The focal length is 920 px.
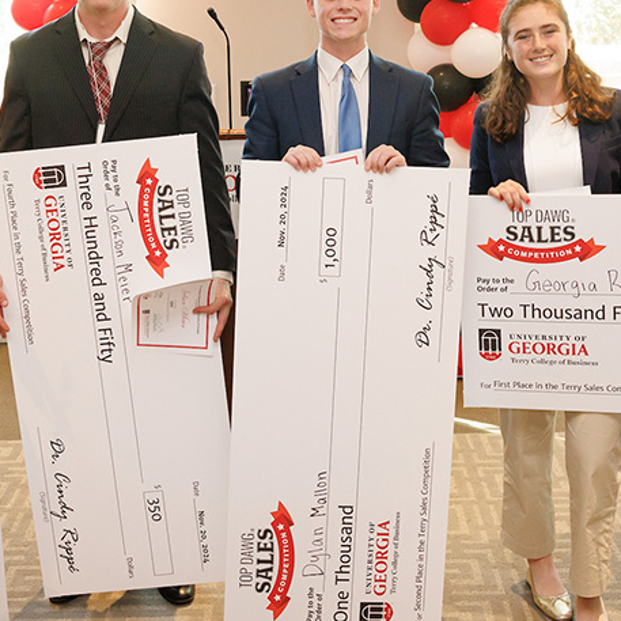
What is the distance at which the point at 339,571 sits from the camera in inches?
88.0

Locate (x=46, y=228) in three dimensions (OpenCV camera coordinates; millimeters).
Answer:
(-626, -195, 2179)

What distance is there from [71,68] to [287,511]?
1.20 m

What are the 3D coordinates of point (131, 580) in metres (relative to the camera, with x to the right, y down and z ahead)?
(-0.46, 0.69, 2.42)

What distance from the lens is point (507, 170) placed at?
7.20 feet

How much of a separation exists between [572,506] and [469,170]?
2.81ft

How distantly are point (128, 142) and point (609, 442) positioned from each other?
4.40ft

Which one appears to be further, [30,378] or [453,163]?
[453,163]

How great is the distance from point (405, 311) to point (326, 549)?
599 millimetres

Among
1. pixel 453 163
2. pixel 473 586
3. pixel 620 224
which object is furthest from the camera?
pixel 453 163

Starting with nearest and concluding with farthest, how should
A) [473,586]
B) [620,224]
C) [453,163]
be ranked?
[620,224]
[473,586]
[453,163]

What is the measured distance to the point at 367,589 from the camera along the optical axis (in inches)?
88.1

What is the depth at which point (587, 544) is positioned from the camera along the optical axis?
225 centimetres

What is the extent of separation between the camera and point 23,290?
87.1 inches

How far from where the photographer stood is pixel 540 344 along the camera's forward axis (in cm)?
220

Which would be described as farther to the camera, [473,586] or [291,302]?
[473,586]

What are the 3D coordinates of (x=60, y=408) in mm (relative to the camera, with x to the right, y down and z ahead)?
(-611, 236, 2283)

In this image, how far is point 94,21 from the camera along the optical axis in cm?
224

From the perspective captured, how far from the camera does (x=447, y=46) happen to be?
386cm

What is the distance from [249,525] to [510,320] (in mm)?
786

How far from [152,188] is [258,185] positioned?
0.27 m

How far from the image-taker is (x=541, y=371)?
221 cm
